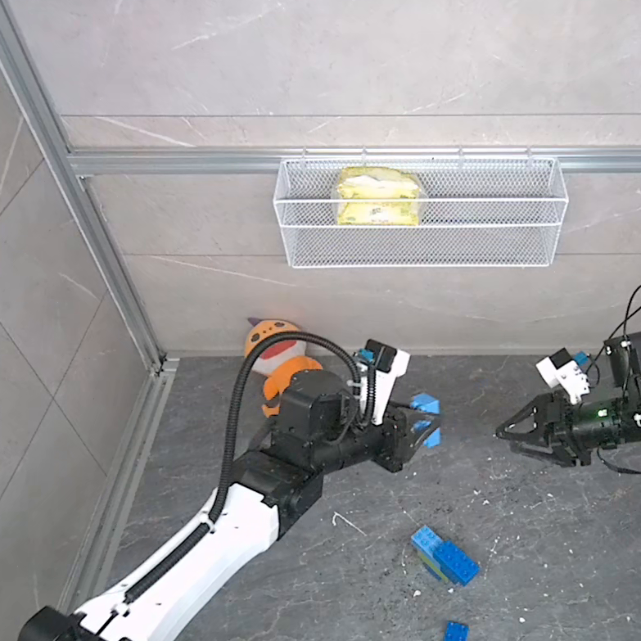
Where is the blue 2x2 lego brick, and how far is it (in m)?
(456, 636), 0.849 m
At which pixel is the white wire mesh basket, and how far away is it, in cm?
(363, 214), 88.3 cm
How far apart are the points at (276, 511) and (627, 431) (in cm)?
40.8
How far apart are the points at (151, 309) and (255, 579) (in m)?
0.587
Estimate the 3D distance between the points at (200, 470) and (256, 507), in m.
0.556
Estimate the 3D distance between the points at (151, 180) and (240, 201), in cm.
14.3
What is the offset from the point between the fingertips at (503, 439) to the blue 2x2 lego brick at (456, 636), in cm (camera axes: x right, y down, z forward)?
-5.9, 28.4, 5.2
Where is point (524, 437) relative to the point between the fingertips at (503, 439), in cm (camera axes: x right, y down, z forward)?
1.7, -0.5, -5.5
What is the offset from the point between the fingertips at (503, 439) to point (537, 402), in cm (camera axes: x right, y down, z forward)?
3.4, -4.9, -5.1
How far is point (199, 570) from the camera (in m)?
0.495
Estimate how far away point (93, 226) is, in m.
1.005
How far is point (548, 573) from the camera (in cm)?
93.4
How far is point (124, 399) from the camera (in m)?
1.182
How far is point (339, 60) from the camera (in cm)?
83.5
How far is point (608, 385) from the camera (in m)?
1.190
